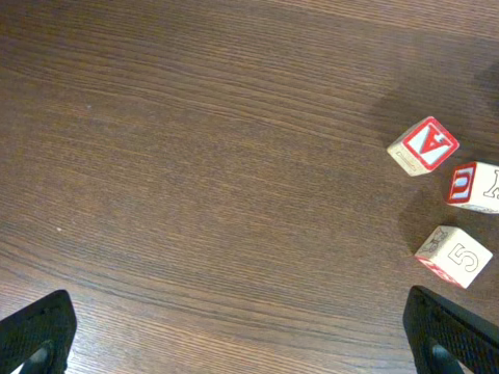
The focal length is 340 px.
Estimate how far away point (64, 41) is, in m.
0.30
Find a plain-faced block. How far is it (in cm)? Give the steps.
Location: (484, 188)
Edge pixels: (479, 211), (489, 165)
Span in the image = √((489 − 479)² + (211 − 165)²) = 47 px
Physical span ≈ 3.3 cm
Distance = focal length × physical span / span in the image = 340 × 3.3 / 47 = 23.9 cm
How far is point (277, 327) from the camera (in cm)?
26.5
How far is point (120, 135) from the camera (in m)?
0.29
